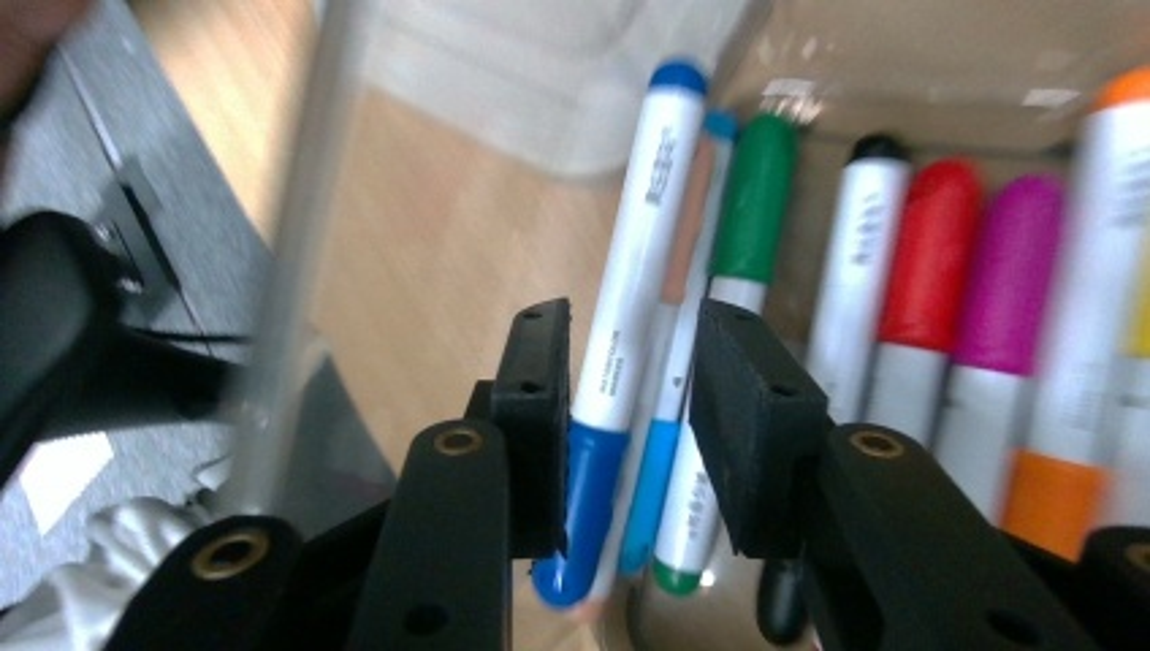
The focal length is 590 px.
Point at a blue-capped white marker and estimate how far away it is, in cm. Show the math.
Pixel: (644, 229)
Endpoints: (557, 606), (685, 63)
Size in the image = sqrt((685 - 557)**2 + (606 - 63)**2) = 558 px
Physical size ~ 13.7 cm
Distance = focal length * physical size / size in the image = 590 * 13.7 / 558 = 14.5 cm
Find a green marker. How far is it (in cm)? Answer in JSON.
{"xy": [744, 204], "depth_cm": 16.1}
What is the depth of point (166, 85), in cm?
123.7
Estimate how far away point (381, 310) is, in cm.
22.8
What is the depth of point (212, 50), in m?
0.271
